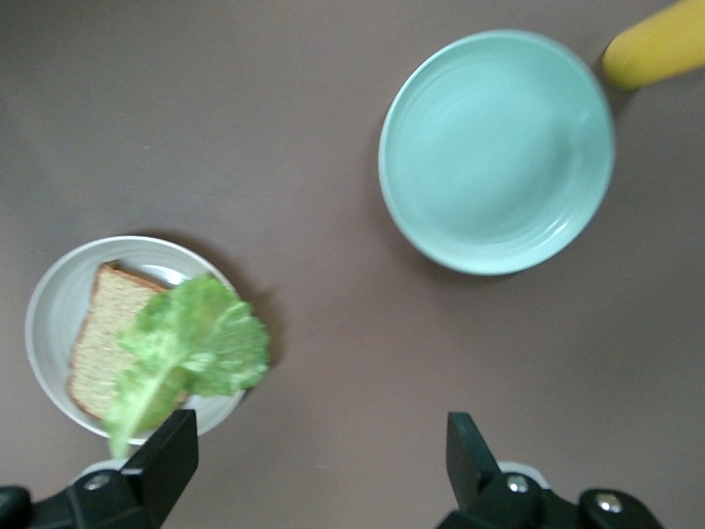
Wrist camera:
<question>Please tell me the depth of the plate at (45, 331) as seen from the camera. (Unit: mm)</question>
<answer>381 mm</answer>
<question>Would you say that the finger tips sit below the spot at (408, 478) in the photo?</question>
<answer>No</answer>
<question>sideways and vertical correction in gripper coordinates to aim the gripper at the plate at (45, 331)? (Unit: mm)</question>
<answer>Left: 267 mm and down: 24 mm</answer>
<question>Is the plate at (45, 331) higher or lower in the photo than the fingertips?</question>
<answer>Higher</answer>
